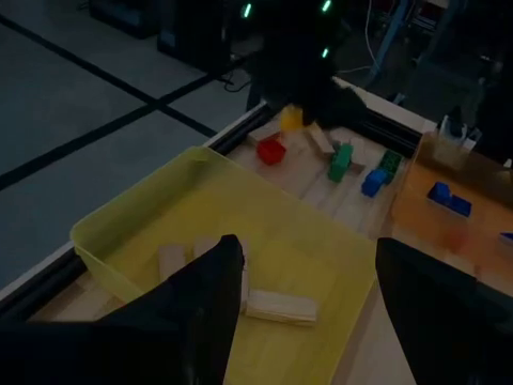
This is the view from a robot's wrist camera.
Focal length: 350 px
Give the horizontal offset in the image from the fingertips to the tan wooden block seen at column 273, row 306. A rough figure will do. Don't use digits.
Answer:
twenty-one millimetres to the left
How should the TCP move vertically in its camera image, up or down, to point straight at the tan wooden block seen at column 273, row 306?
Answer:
down
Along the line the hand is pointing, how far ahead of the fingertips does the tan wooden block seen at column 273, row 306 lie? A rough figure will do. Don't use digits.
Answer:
one hundred ninety-three millimetres
